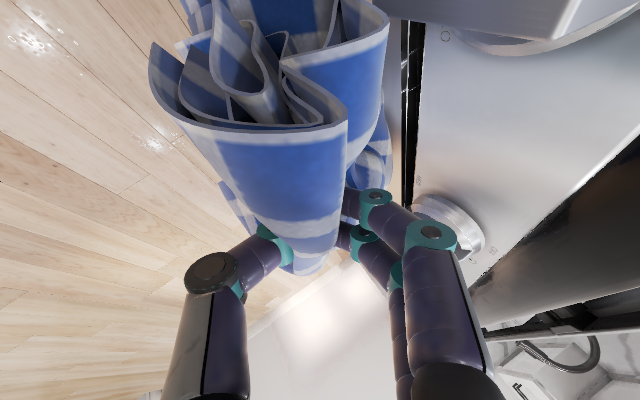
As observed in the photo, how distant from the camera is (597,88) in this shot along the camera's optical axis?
0.069m

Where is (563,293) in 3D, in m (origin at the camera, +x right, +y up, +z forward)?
(0.140, -0.054, 0.134)

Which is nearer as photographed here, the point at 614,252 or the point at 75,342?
the point at 614,252

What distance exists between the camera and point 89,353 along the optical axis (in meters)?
1.390

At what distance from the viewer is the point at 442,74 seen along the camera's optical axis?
105mm

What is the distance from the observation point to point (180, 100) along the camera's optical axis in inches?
2.42

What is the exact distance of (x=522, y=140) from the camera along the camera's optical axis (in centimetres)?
9.7

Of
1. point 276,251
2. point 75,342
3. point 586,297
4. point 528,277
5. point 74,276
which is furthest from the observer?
point 75,342

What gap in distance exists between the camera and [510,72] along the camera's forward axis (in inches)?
3.29

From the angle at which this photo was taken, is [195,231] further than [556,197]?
Yes

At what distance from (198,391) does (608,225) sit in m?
0.147

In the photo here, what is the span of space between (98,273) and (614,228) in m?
1.511

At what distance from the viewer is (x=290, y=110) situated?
2.46 inches

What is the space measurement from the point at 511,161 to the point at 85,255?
1388 millimetres

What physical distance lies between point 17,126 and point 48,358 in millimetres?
1377

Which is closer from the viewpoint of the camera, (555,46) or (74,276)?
(555,46)

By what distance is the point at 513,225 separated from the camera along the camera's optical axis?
5.23 inches

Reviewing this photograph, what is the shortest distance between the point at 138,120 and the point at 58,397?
2066 mm

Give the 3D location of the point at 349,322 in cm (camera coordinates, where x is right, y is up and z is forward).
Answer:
(26.9, -111.6, 212.3)

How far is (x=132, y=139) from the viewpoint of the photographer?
0.779m

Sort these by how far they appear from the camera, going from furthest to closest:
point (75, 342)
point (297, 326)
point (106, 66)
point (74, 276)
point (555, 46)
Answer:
1. point (297, 326)
2. point (75, 342)
3. point (74, 276)
4. point (106, 66)
5. point (555, 46)

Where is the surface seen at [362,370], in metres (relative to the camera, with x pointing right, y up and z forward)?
(0.349, -1.400, 1.914)

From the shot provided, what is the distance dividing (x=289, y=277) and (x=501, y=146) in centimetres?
211.0
